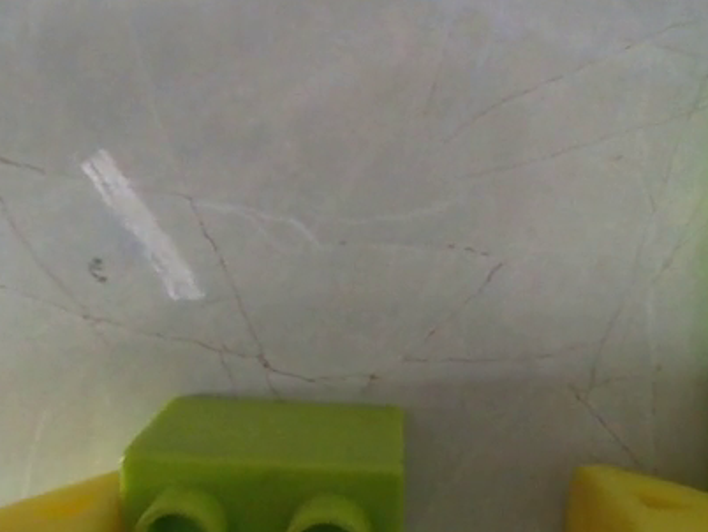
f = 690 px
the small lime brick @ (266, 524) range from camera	7.7 centimetres
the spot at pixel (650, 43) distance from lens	8.4 centimetres
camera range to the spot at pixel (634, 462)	9.3 centimetres
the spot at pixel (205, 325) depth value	9.3 centimetres
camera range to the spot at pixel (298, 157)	8.9 centimetres
